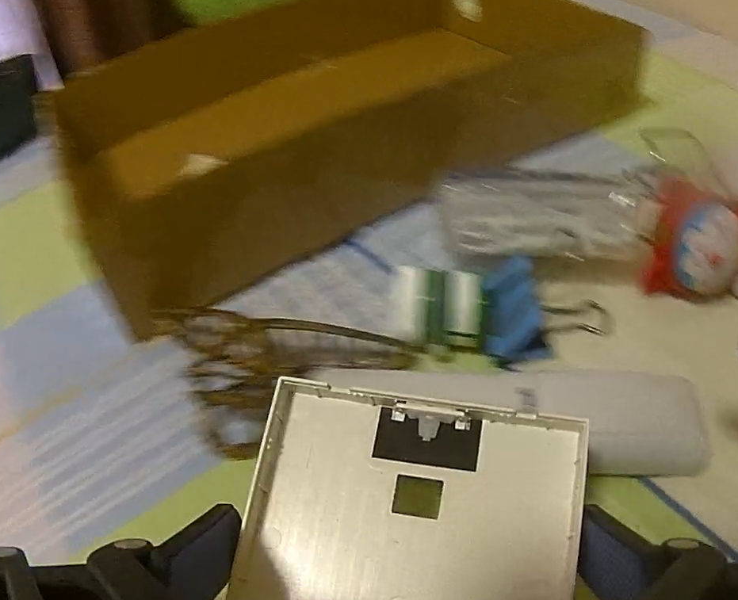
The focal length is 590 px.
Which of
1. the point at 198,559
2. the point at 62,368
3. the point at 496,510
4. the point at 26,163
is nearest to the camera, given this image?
the point at 198,559

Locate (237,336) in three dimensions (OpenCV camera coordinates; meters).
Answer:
(-0.051, 0.013, 0.227)

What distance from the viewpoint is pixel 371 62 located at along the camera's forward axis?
443 mm

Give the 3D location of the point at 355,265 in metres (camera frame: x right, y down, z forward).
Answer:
(-0.006, -0.016, 0.276)

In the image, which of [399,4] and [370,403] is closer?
[370,403]

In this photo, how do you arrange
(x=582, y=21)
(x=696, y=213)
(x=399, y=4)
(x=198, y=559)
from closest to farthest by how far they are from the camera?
(x=198, y=559), (x=696, y=213), (x=582, y=21), (x=399, y=4)

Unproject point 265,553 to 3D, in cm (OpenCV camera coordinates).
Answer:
(-2.7, 6.4, 14.0)

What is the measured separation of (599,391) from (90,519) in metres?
0.187

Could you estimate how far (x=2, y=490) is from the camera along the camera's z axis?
0.200m

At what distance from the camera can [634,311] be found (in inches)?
9.25

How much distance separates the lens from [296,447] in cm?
15.7

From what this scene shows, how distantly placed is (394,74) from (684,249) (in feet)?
0.906

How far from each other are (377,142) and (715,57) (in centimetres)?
38.8

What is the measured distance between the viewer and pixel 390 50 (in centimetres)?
45.8

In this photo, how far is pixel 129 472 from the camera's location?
20.3 cm

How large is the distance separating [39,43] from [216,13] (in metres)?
0.164

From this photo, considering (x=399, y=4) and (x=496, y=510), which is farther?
(x=399, y=4)

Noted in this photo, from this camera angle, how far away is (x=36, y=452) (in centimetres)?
21.3

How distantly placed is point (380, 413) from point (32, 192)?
0.347 metres

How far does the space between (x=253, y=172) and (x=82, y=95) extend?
0.215 meters

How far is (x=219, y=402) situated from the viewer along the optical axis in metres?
0.204

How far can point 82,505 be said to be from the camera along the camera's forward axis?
0.636 ft
